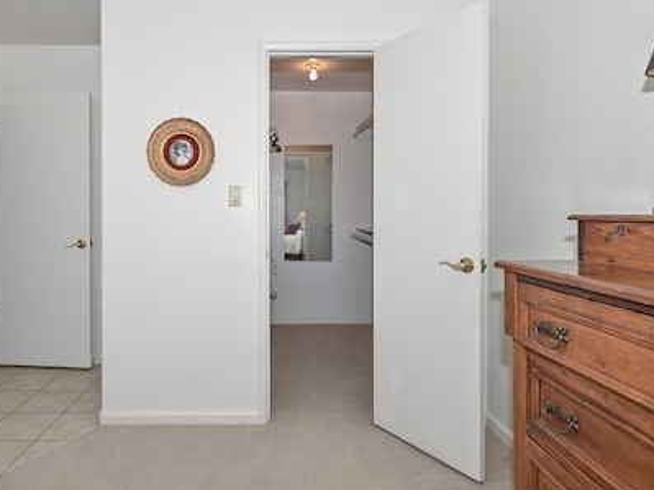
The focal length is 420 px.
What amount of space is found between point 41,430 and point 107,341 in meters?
0.55

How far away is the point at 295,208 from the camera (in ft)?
14.7

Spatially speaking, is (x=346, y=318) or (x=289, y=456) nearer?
(x=289, y=456)

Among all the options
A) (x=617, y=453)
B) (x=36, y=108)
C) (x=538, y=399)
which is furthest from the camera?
(x=36, y=108)

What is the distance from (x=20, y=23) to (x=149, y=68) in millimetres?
1276

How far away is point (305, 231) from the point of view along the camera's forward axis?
449 cm

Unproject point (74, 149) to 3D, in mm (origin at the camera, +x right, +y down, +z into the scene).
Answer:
(-1877, -703, 2814)

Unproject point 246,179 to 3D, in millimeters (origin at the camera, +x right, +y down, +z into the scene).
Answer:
(-454, -362, 2237)

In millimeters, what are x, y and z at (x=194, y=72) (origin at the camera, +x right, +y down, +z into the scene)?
(-730, -938, 2139)

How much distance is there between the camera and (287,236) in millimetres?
4464

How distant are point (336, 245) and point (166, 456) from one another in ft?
9.39

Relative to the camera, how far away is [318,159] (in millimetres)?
4452

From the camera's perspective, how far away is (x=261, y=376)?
90.9 inches

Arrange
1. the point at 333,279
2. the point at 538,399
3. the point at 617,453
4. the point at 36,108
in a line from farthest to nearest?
1. the point at 333,279
2. the point at 36,108
3. the point at 538,399
4. the point at 617,453

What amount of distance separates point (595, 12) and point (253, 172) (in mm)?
1572

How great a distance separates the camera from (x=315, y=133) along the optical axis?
14.4 feet

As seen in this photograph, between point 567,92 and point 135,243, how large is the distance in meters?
2.13

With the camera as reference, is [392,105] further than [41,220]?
No

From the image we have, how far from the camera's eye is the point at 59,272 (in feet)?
9.40

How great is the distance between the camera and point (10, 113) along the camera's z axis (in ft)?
8.97

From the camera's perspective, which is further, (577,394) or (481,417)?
(481,417)

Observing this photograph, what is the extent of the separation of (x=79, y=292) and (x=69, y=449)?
4.25 ft

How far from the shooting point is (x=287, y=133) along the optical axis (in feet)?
14.3
